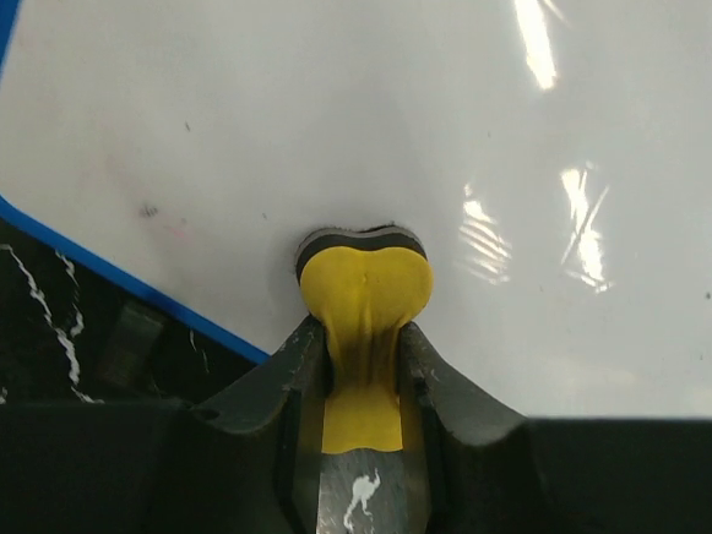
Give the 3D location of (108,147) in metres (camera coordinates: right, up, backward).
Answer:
(-0.066, 0.032, -0.129)

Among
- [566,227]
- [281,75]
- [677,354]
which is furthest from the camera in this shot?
[677,354]

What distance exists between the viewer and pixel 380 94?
0.411ft

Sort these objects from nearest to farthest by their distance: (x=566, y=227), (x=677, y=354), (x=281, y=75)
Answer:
(x=281, y=75)
(x=566, y=227)
(x=677, y=354)

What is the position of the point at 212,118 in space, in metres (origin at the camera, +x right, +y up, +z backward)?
(-0.037, 0.039, -0.125)

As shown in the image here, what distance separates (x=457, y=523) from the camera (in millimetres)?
60

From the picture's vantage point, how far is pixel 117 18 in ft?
0.381

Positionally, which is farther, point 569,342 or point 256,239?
point 569,342

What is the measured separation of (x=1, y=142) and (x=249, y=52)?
72 mm

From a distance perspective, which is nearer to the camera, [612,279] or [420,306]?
[420,306]

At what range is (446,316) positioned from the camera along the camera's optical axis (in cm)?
15.7

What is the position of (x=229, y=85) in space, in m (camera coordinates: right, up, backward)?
(-0.032, 0.046, -0.121)

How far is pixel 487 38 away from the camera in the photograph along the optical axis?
0.405ft

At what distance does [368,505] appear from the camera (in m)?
0.191

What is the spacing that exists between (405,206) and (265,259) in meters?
0.044

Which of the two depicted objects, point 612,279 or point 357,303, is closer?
point 357,303

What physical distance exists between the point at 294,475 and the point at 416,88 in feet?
0.320

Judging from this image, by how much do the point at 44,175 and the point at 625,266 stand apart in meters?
0.182

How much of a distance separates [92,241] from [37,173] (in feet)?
0.075

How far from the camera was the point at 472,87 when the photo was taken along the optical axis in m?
0.127

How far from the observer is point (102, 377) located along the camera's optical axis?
0.151 m

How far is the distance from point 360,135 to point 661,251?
0.369 ft

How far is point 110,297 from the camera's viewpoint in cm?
17.5
